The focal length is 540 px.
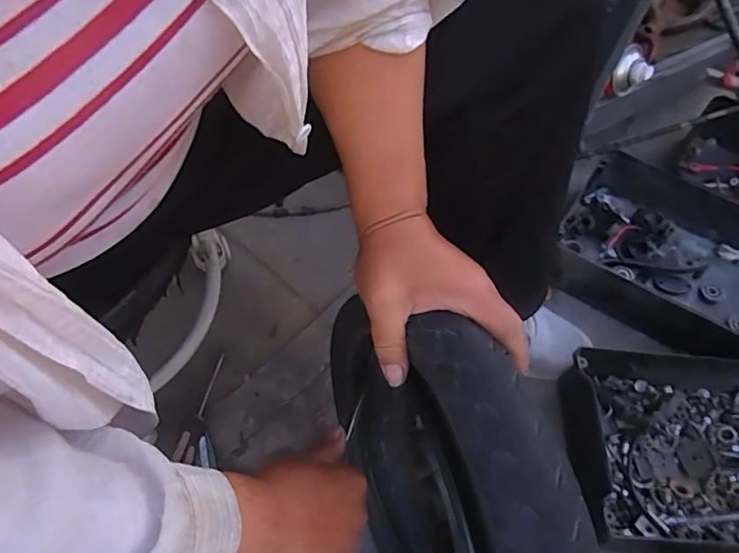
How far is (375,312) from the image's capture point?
1.154 feet

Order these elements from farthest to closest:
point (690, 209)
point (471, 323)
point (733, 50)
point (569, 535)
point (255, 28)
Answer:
point (733, 50) > point (690, 209) > point (471, 323) > point (569, 535) > point (255, 28)

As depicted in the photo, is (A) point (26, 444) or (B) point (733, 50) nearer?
(A) point (26, 444)

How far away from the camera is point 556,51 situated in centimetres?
40.5

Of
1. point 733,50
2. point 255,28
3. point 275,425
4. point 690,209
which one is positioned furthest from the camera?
point 733,50

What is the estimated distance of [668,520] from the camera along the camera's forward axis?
59.0cm

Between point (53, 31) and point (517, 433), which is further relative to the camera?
point (517, 433)

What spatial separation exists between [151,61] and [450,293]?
8.33 inches

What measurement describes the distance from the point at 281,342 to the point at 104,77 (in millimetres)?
538

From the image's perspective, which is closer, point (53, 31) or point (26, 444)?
point (53, 31)

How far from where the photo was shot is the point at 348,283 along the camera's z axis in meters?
0.764

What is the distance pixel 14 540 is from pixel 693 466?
708mm

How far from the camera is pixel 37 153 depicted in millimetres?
174

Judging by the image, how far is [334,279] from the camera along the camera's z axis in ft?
2.516

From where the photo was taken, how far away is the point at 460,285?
1.134ft

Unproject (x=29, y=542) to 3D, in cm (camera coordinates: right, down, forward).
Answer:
(-13.1, 10.2, 18.9)

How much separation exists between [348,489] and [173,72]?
0.276m

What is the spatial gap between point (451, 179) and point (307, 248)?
35.0 cm

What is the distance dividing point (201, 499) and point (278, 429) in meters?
0.359

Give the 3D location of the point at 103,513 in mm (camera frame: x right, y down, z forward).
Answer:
(-119, 106, 224)

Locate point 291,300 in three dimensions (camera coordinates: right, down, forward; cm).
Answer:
(-10.9, 3.5, 73.8)

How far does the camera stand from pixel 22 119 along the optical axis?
0.556 feet

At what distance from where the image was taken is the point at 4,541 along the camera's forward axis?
18.2 cm
